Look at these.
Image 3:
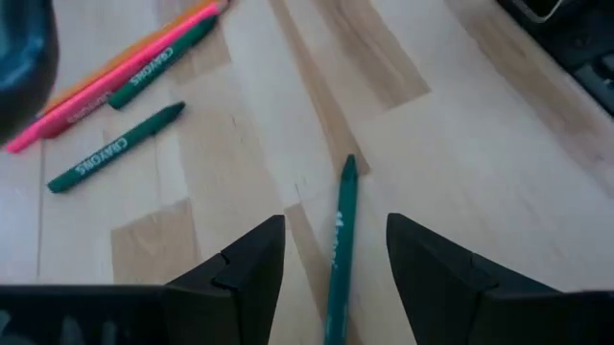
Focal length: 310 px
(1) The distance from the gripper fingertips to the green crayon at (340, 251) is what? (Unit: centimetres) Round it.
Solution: 2 cm
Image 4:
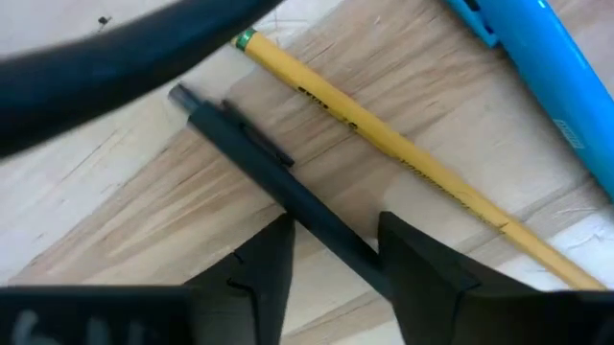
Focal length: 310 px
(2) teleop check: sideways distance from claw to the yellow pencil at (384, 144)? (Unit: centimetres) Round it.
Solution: right 1 cm
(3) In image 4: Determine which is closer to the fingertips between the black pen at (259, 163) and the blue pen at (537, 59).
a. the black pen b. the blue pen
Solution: a
